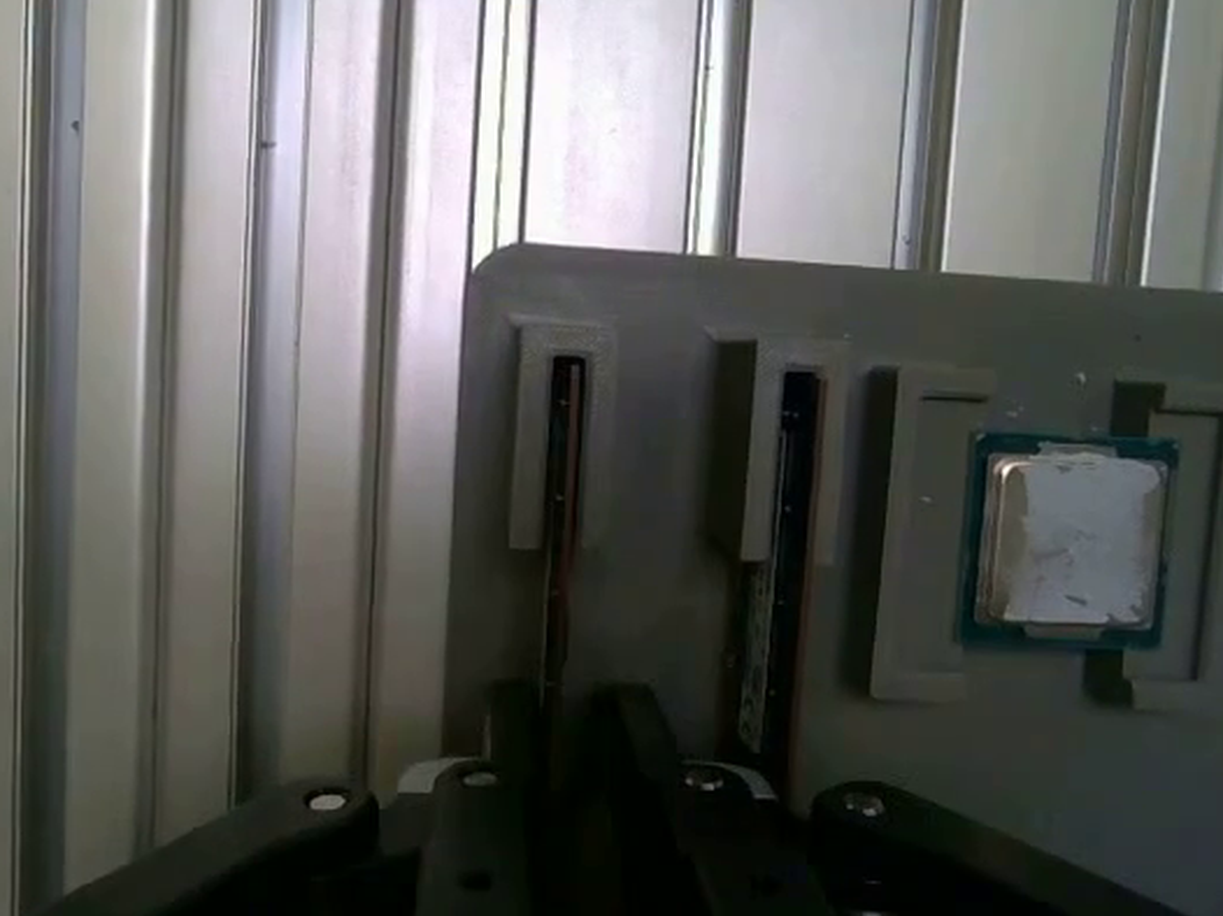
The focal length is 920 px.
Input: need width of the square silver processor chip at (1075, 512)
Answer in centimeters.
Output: Approx. 3.2 centimeters
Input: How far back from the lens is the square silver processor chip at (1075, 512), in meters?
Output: Approx. 0.153 meters
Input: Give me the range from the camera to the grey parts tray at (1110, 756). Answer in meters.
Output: Approx. 0.168 meters
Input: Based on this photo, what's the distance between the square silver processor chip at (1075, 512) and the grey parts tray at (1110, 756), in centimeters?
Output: Approx. 5.1 centimeters
